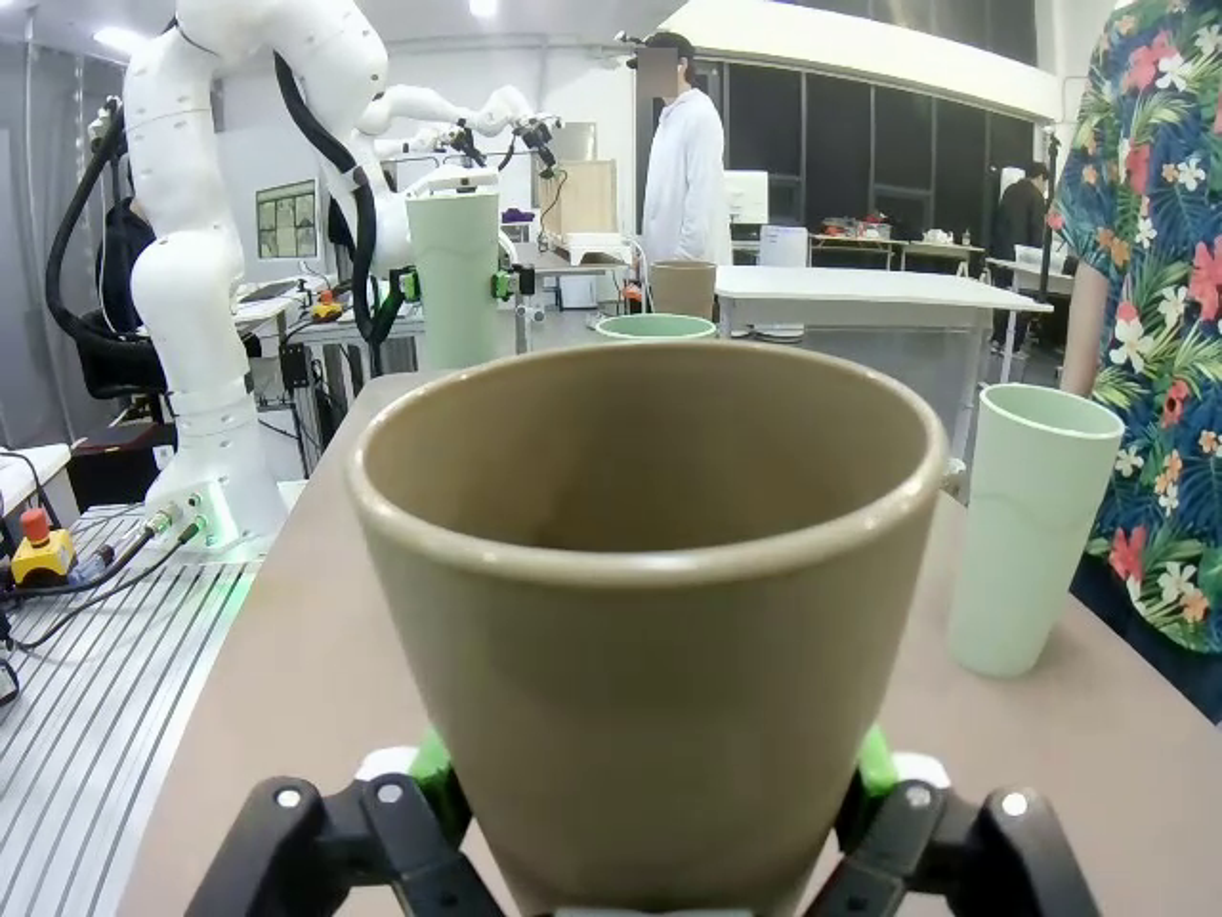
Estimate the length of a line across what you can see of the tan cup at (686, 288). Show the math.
True span ≈ 8.1 cm
Opposite edges: (650, 285), (713, 291)
Span in pixels = sqrt((713 - 650)^2 + (291 - 285)^2) = 63 px
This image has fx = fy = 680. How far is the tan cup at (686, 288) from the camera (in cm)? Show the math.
Distance from the camera = focal length * true span / span in pixels = 680 * 8.1 / 63 = 87.4 cm
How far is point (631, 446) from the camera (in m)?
0.124
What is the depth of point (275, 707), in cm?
35.1
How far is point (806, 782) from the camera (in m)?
0.076
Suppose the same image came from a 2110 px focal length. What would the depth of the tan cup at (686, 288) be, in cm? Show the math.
Distance from the camera = focal length * true span / span in pixels = 2110 * 8.1 / 63 = 271.3 cm
